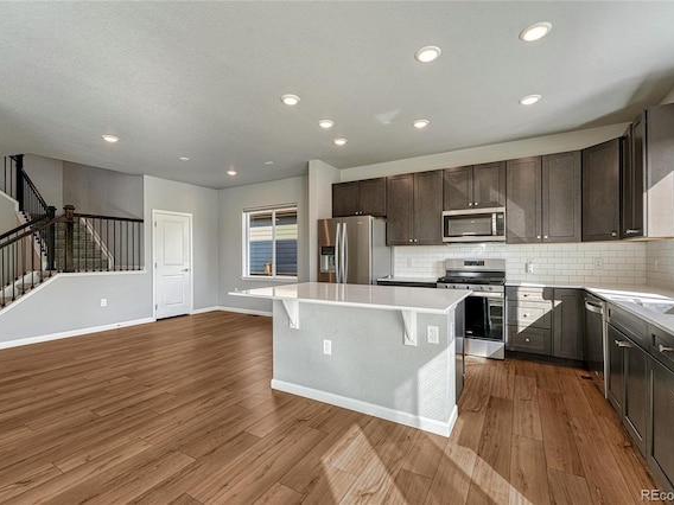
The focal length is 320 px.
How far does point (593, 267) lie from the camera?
149 inches

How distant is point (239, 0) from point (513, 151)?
12.2ft

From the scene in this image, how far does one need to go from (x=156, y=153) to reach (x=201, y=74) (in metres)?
2.55

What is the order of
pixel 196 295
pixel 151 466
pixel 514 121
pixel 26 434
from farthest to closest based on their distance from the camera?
1. pixel 196 295
2. pixel 514 121
3. pixel 26 434
4. pixel 151 466

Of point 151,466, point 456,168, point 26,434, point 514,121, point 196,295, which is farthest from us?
point 196,295

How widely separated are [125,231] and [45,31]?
4.97 metres

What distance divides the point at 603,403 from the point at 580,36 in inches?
110

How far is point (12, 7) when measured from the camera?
186 cm

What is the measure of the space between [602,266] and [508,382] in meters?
1.93

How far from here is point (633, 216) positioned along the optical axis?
2800mm

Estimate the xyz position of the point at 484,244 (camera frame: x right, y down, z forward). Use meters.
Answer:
(2.00, -0.10, 4.32)

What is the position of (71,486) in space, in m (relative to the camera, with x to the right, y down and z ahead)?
(-1.42, 1.26, 1.72)

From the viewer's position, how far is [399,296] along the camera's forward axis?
2426mm

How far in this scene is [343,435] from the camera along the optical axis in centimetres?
218

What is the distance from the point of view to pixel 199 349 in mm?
4203

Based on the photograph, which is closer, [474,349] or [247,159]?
[474,349]

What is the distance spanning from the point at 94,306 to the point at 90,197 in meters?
3.40

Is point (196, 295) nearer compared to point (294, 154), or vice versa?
point (294, 154)

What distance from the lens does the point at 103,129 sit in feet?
12.2

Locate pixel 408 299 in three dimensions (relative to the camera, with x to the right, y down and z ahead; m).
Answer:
(0.52, 0.34, 2.32)

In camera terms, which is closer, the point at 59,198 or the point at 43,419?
the point at 43,419

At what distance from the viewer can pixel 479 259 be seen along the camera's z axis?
4.34m

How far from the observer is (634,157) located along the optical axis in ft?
9.10
